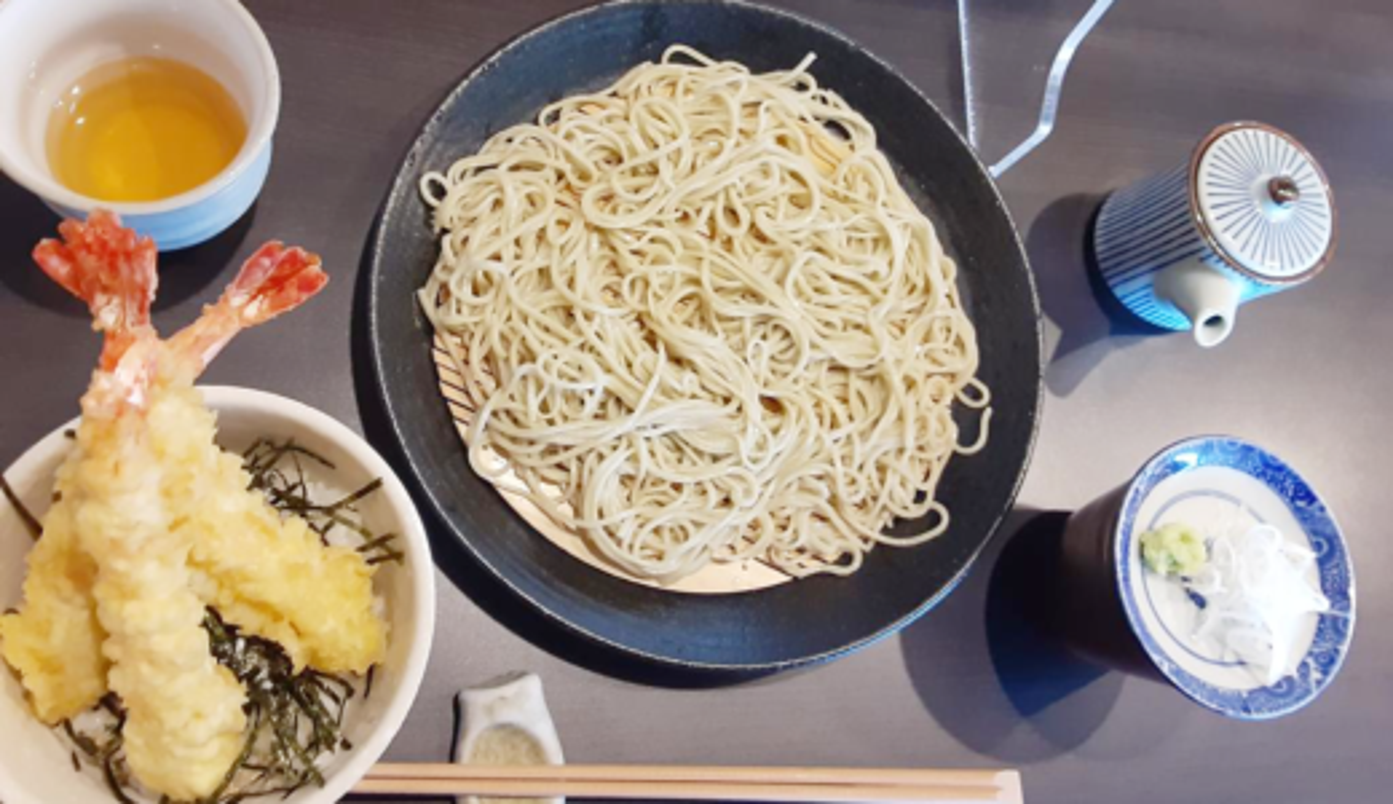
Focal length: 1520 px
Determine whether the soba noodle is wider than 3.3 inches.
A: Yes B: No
A

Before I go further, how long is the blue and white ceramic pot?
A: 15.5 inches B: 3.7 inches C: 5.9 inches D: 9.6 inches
B

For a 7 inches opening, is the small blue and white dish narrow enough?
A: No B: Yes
B

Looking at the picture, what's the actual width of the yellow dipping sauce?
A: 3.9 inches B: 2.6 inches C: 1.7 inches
B

